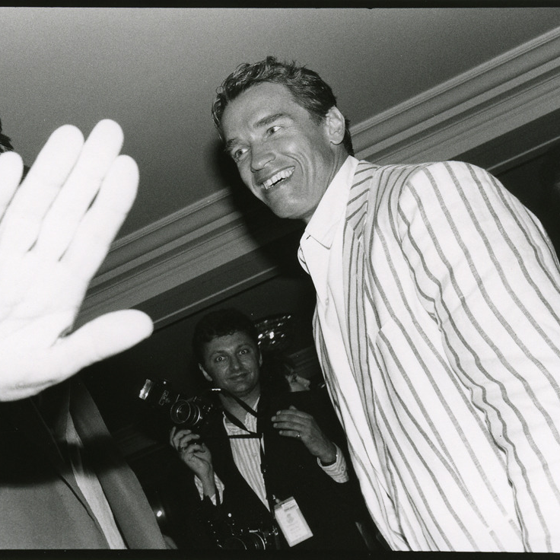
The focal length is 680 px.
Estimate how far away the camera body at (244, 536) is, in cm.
141.6
